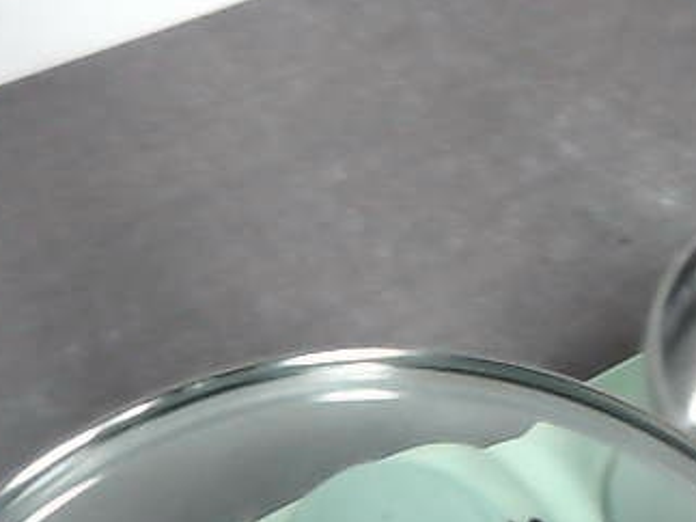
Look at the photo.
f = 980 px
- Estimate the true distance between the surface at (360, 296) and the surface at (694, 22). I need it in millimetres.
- Somewhere around 297 millimetres.
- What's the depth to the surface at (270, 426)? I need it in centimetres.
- The surface at (270, 426) sits about 18.7 centimetres away.
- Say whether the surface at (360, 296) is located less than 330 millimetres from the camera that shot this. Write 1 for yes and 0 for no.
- 0
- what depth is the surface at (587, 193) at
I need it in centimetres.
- 51.7 centimetres, roughly.
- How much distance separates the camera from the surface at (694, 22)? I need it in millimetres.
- Depth: 609 millimetres.
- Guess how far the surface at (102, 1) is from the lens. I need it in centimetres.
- Around 59.4 centimetres.
